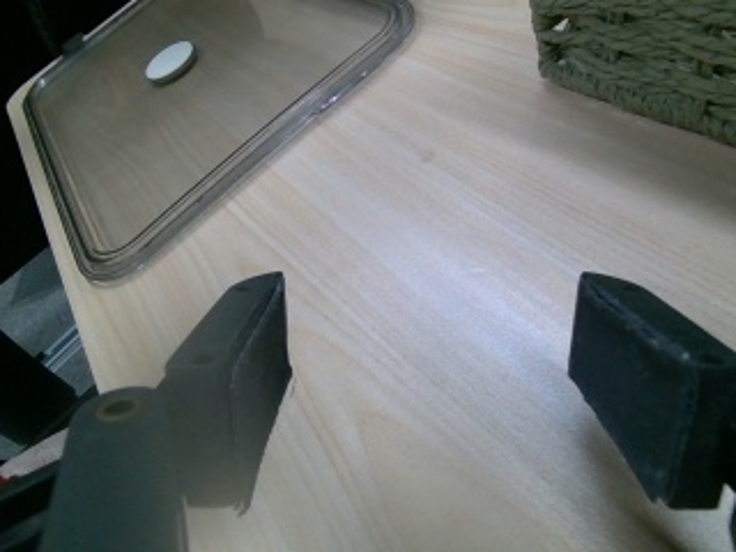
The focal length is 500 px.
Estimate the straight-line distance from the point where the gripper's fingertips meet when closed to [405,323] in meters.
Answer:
0.042

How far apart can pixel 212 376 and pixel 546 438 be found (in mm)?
86

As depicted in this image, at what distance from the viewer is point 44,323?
139.3 centimetres

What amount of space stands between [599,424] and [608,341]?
0.042 metres

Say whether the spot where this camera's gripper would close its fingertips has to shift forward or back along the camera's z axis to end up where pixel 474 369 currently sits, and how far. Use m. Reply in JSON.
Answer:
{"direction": "forward", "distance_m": 0.024}

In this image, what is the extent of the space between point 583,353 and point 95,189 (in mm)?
270

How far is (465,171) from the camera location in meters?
0.176

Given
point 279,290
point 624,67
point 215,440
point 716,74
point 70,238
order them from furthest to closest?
point 70,238
point 624,67
point 716,74
point 279,290
point 215,440

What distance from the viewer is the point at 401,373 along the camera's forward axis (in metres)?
0.145

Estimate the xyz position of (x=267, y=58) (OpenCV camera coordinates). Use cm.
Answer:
(-5.6, -12.2, 28.0)

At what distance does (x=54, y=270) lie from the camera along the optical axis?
1.514 meters

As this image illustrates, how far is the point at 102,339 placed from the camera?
8.17 inches

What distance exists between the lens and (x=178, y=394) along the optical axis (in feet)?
0.226

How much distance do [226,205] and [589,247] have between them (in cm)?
15.2

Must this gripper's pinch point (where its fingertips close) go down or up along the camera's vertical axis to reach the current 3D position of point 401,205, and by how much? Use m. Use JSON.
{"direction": "up", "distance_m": 0.031}

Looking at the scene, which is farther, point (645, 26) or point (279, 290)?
point (645, 26)

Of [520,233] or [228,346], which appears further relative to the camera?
[520,233]

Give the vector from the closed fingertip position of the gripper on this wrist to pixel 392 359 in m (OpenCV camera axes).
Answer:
(-0.005, 0.019, 0.036)

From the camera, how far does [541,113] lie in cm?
17.6

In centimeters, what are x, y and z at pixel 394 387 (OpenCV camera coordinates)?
(0.8, 3.2, 14.3)

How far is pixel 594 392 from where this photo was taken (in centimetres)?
9.0

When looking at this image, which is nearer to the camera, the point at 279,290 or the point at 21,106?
the point at 279,290

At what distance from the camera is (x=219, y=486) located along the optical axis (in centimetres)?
7.3

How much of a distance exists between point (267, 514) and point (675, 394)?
0.366 ft

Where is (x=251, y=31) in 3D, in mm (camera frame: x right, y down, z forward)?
(-71, -151, 308)

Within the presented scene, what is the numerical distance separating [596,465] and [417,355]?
55 millimetres

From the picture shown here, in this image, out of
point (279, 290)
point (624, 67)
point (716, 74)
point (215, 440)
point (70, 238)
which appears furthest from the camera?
point (70, 238)
